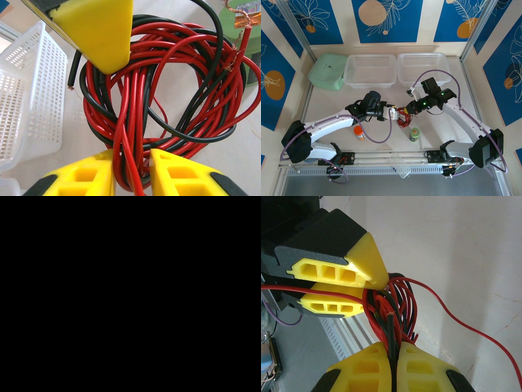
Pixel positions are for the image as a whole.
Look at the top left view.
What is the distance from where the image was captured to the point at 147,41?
0.09m

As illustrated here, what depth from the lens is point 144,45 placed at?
88 mm

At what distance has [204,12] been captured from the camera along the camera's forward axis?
284 millimetres

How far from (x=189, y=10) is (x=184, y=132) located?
0.28 metres

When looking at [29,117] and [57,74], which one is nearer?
[29,117]

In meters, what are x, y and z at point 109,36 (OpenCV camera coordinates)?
(-0.009, -0.026, 0.069)

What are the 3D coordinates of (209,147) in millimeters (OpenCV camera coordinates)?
(104, 66, 211)

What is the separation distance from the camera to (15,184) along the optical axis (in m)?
0.23

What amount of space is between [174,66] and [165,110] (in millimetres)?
81

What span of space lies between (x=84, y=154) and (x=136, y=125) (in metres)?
0.28

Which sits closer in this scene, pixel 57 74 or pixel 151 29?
pixel 151 29

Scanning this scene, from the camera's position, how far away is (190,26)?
4.08 inches

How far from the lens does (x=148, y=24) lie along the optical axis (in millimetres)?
88

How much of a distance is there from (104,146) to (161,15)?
0.29m

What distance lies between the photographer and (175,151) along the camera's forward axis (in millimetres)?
100

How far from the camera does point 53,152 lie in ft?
1.21

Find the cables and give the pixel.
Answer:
[134, 96]
